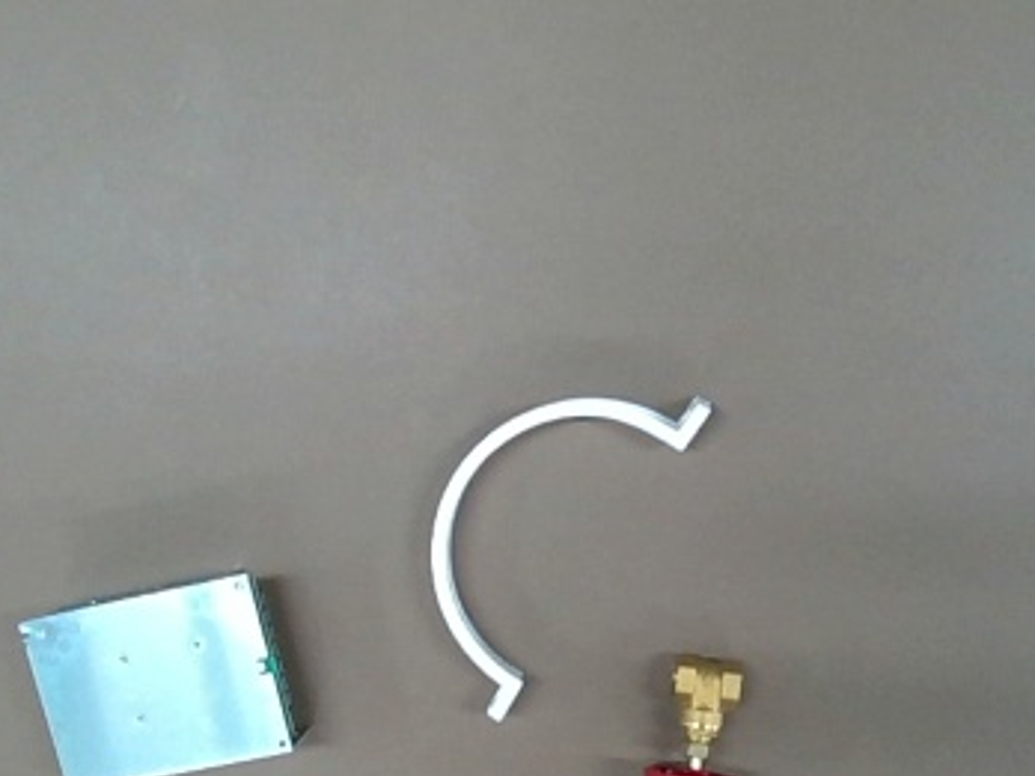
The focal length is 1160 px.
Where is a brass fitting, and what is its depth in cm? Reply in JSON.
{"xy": [706, 682], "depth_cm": 59.9}
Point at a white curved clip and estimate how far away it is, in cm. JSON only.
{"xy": [673, 429], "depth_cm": 58.5}
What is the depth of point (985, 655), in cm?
61.2
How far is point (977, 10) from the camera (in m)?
0.560
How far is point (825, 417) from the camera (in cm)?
59.8
